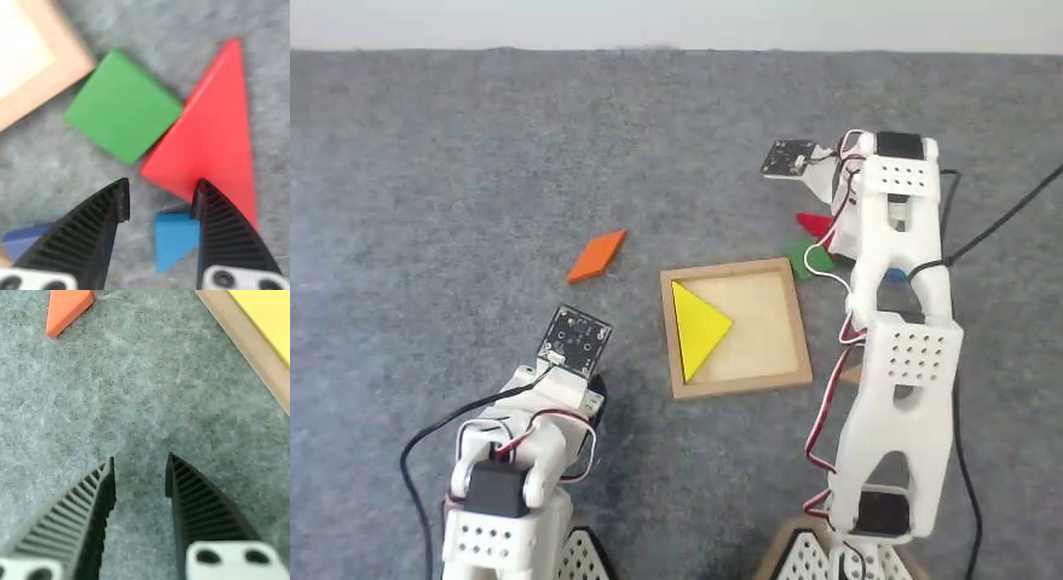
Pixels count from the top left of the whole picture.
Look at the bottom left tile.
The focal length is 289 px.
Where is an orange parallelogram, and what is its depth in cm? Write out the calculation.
Position in the image: (70, 298)
Edges: (49, 301), (89, 307)
Span in the image = √((89 − 49)² + (307 − 301)²) = 40 px
Physical span ≈ 2.4 cm
Distance = focal length × physical span / span in the image = 289 × 2.4 / 40 = 17.3 cm
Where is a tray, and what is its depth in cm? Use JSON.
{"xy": [258, 362], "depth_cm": 14.3}
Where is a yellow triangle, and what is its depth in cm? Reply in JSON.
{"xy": [287, 317], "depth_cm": 14.5}
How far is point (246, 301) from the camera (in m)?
0.15
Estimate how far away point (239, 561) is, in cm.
7.0
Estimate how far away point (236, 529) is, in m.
0.09
